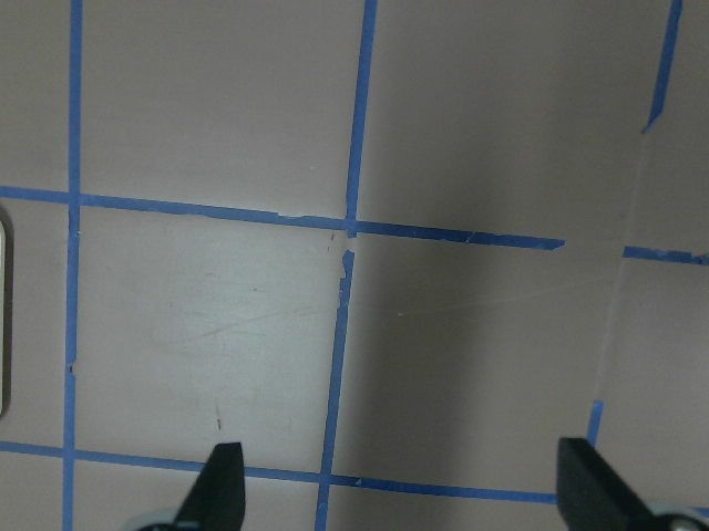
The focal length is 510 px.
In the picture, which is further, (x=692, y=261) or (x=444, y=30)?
(x=692, y=261)

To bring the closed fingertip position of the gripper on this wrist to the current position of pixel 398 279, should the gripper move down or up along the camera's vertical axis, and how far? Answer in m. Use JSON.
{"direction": "up", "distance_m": 0.047}

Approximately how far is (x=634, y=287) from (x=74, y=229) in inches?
19.45

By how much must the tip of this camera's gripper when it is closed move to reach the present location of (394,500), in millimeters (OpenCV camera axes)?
(23, 164, 327)

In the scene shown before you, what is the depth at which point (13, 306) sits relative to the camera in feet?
1.514

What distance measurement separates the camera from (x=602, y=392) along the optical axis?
0.468 m

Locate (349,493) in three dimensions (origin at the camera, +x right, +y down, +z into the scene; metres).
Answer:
(-0.008, 0.215, 0.487)

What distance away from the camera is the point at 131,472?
0.486 metres

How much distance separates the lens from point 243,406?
47.4cm

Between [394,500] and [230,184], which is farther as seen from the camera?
[394,500]

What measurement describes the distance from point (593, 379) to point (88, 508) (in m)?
0.491

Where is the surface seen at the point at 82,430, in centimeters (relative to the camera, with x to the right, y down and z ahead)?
(-25.7, 15.3, 48.0)

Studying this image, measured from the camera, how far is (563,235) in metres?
0.445

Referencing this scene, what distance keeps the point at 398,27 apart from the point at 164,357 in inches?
13.86

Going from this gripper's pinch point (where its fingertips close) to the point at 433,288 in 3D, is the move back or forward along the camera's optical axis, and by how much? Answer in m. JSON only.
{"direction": "forward", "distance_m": 0.294}

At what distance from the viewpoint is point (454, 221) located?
445 millimetres

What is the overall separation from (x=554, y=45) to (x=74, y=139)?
0.410 metres

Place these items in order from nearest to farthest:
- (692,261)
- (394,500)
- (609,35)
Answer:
(609,35) → (692,261) → (394,500)

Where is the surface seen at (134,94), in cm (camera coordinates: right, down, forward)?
(-18.7, -14.6, 43.1)

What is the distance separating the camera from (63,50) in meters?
0.427

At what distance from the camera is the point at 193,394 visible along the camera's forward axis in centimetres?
47.3

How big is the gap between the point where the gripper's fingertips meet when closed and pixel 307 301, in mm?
304

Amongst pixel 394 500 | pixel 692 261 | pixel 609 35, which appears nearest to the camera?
pixel 609 35

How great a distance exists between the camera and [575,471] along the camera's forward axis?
0.436 feet

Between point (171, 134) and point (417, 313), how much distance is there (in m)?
0.263

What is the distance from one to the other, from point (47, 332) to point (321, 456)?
0.903ft
